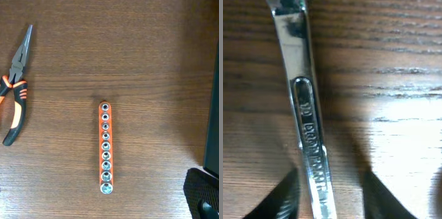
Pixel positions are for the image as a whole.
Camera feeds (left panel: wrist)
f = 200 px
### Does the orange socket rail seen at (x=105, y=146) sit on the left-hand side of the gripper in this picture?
No.

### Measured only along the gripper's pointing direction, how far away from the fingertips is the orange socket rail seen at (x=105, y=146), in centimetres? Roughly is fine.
The orange socket rail seen at (x=105, y=146) is 15 cm ahead.

